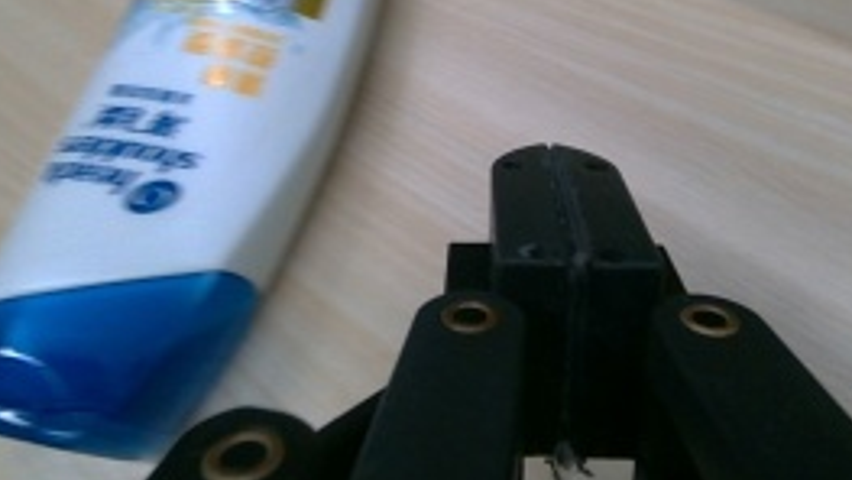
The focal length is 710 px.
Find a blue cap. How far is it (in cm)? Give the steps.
Location: (85, 368)
Edge pixels: (92, 287), (92, 452)
Apparent span = 452 − 287 = 165 px
True span ≈ 3.0 cm
Distance = focal length × true span / apparent span = 710 × 3.0 / 165 = 12.9 cm
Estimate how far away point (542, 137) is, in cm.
17.0
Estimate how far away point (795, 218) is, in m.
0.149
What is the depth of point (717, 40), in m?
0.175
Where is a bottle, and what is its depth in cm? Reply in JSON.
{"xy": [157, 222], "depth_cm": 14.0}
